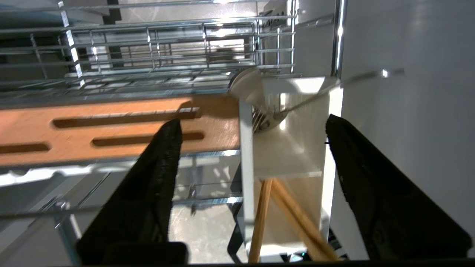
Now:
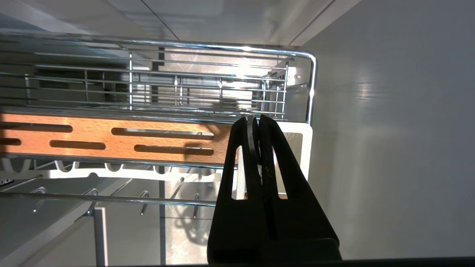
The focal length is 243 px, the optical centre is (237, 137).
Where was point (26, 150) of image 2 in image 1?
out of view
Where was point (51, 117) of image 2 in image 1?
out of view
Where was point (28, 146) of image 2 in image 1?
out of view
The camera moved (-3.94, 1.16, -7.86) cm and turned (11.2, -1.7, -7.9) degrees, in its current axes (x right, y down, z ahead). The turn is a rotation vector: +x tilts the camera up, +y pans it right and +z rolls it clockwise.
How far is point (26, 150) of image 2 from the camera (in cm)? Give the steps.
Same point in image 1: out of view, so can't triangulate
Estimated depth ≈ 28.1 cm
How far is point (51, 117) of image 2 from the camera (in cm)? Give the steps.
Same point in image 1: out of view, so can't triangulate
Estimated depth ≈ 27.4 cm
